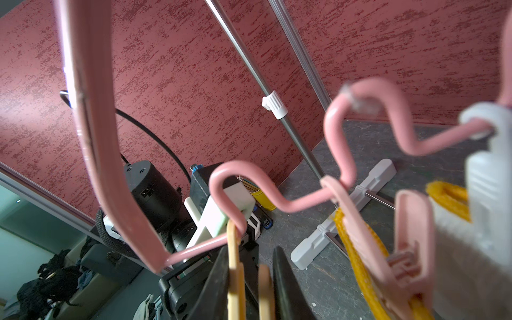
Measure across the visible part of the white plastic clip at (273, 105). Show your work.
Real size: about 5.2 cm
Endpoints: (267, 96), (281, 118)
Size in pixels = sqrt((281 - 267)^2 + (118 - 96)^2) = 26 px
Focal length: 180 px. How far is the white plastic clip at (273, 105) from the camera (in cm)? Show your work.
Distance = focal length * real size / size in pixels = 180 * 5.2 / 26 = 36.0 cm
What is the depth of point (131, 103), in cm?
61.1
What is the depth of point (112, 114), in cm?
6.8
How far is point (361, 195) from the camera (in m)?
0.511
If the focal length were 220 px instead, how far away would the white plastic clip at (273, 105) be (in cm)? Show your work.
Distance = focal length * real size / size in pixels = 220 * 5.2 / 26 = 44.0 cm
